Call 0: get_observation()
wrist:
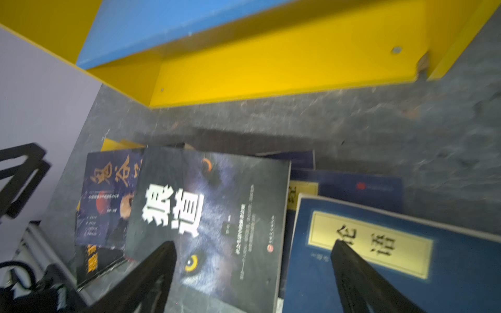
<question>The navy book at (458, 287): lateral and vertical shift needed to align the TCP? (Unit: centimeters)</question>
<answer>right by 15.3, down by 5.5</answer>
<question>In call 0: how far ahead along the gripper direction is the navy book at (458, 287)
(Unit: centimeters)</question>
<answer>1.0</answer>
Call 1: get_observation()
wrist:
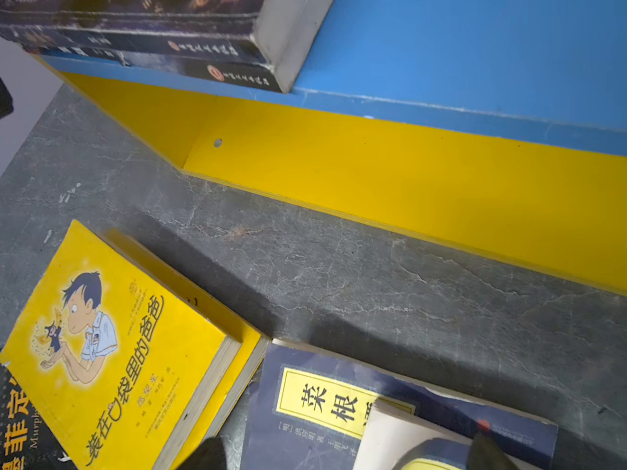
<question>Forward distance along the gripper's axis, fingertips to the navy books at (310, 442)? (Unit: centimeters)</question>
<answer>8.4</answer>
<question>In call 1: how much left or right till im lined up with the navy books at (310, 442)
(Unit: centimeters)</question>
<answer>left by 2.2</answer>
